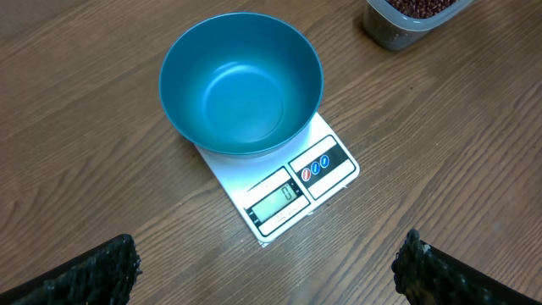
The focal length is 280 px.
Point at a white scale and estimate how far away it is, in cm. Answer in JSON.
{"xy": [279, 183], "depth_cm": 32.7}
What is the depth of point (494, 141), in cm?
37.4
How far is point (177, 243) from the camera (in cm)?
31.9
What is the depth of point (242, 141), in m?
0.33
